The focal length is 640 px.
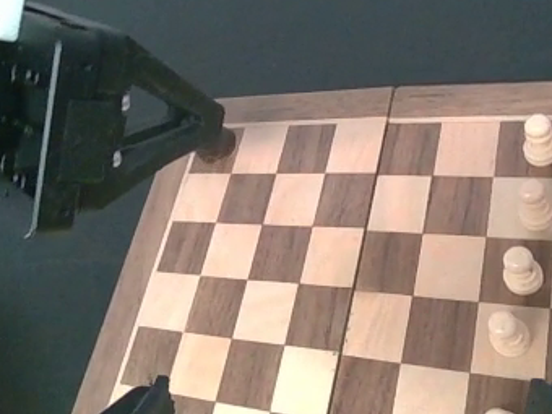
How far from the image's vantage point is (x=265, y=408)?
0.292 m

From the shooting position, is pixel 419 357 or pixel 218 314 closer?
pixel 419 357

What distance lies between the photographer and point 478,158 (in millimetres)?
298

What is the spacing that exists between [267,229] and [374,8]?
0.171m

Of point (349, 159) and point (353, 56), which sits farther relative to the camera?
point (353, 56)

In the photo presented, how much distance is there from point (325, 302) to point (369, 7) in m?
0.209

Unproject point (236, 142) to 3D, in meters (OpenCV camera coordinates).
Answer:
(-0.022, -0.038, 0.373)

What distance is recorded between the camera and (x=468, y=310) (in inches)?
10.56

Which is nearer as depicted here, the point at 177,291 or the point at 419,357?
the point at 419,357

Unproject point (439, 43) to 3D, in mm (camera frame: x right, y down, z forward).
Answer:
(97, -98, 370)

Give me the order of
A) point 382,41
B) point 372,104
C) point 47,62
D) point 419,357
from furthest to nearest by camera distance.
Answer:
point 382,41
point 372,104
point 419,357
point 47,62

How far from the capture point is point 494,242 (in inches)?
10.88

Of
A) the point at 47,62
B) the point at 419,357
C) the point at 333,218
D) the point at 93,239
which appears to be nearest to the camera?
the point at 47,62

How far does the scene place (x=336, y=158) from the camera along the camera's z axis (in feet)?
1.100

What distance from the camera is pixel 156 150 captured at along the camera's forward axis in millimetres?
259

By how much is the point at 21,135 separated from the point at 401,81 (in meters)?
0.232

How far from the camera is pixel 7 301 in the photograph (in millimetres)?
436

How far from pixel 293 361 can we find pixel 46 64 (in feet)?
0.564

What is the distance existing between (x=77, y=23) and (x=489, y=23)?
24.9 centimetres

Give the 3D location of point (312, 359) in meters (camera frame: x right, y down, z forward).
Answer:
(0.017, 0.070, 0.291)

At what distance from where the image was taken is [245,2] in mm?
465

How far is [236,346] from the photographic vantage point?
312 millimetres

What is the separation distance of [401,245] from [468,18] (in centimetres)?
15.9
